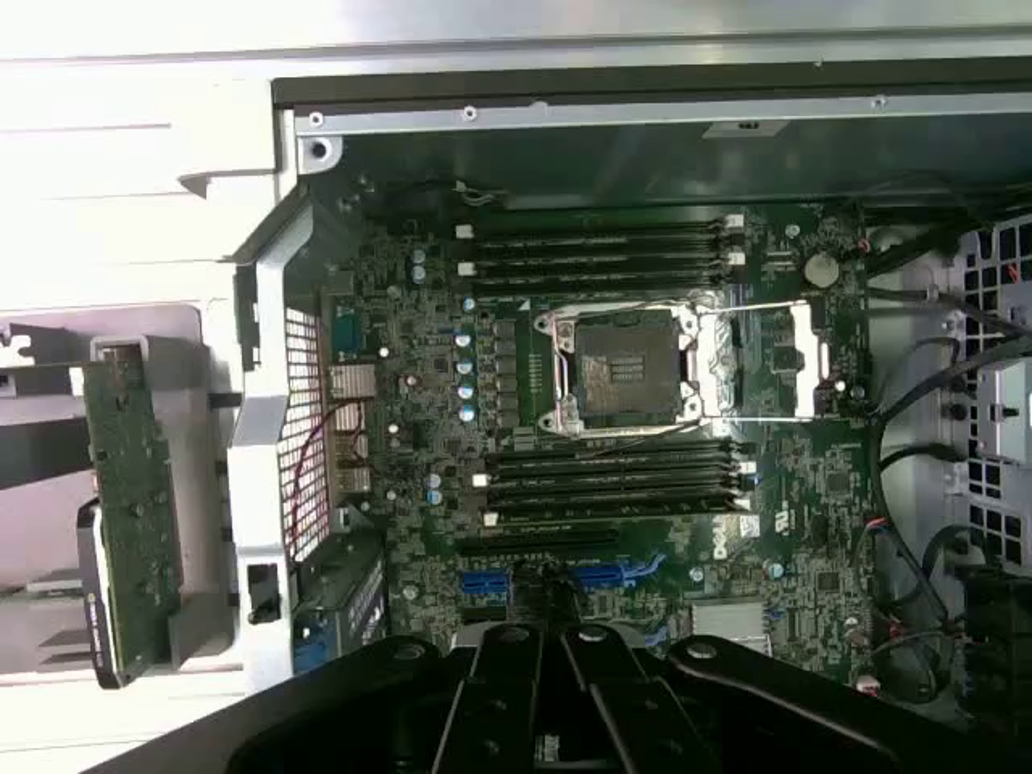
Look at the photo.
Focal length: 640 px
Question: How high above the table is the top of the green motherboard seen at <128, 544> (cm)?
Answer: approx. 8.2 centimeters

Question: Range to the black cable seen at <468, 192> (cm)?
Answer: approx. 31.7 centimeters

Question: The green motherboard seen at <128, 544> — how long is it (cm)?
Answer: approx. 16.1 centimeters

